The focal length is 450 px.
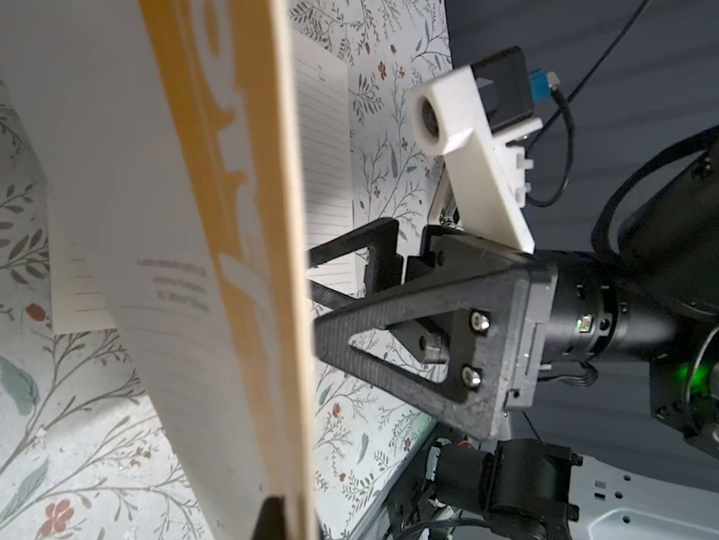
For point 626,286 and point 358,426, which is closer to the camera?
point 626,286

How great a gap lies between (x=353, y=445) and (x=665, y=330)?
26.4 centimetres

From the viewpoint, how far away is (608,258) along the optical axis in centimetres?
24.7

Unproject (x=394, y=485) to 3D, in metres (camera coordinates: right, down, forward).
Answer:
(0.033, 0.210, 0.481)

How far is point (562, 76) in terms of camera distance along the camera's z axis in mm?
657

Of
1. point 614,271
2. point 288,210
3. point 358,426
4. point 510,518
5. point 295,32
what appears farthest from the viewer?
point 510,518

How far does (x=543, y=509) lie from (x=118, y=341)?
0.407m

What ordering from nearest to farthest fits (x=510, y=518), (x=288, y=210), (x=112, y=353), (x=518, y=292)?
1. (x=288, y=210)
2. (x=518, y=292)
3. (x=112, y=353)
4. (x=510, y=518)

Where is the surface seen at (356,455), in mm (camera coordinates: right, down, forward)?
(-6, 161, 422)

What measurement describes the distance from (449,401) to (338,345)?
46 millimetres

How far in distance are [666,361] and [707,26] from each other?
0.504 meters

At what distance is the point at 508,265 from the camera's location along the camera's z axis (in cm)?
17.6

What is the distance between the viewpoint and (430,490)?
505 millimetres

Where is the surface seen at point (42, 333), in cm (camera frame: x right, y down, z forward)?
(-15.2, 2.9, 19.3)

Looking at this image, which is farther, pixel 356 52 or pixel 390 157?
pixel 390 157

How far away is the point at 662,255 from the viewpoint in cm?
21.5

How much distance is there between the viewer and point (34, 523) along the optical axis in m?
0.188

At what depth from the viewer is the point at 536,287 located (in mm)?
174

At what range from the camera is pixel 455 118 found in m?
0.203

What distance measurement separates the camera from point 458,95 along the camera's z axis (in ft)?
0.662

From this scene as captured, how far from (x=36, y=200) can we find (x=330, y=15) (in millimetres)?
311

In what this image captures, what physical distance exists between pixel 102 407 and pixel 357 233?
0.555 feet

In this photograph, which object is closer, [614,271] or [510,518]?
[614,271]
